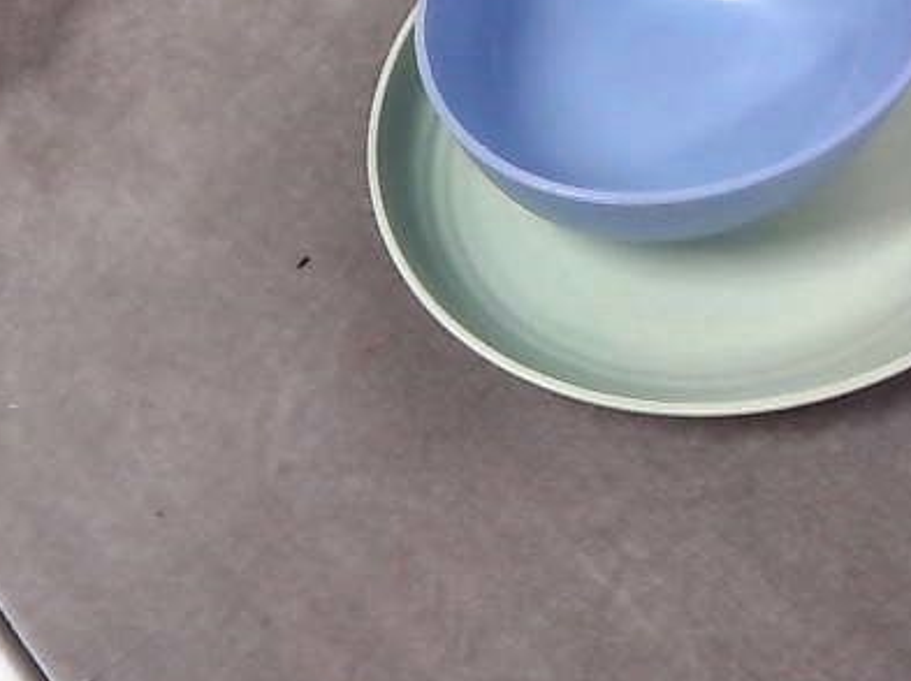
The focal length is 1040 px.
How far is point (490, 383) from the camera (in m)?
0.323
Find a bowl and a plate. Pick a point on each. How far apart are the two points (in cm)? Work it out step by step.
Bowl: pixel (684, 70), depth ≈ 31.9 cm
Plate: pixel (645, 320), depth ≈ 31.1 cm
Gap in the image plane ≈ 7.9 cm
Depth gap = 31.9 - 31.1 = 0.8 cm
Distance = √(gap in the image plane² + depth gap²) = √(7.9² + 0.8²) = 7.9 cm
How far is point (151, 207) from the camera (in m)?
0.386
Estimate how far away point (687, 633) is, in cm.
28.0
